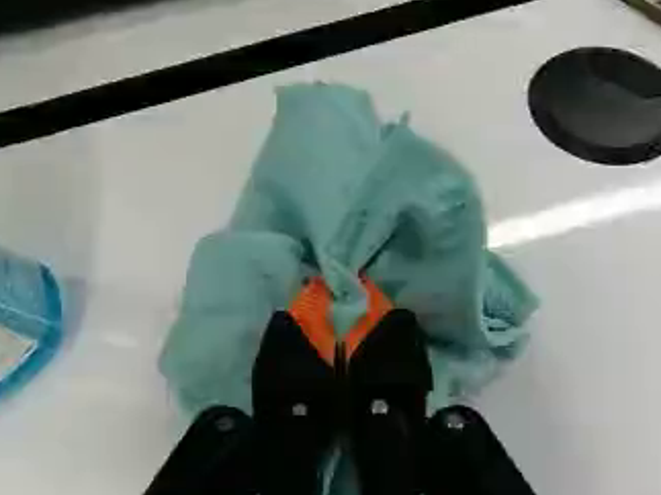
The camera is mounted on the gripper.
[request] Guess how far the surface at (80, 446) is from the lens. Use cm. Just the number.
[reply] 24.8
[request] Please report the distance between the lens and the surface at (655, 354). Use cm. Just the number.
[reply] 23.7
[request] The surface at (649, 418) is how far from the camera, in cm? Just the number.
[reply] 22.7
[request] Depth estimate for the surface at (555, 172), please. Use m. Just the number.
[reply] 0.279
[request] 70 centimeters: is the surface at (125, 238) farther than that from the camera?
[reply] no
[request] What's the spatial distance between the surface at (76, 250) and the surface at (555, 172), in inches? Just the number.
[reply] 11.2
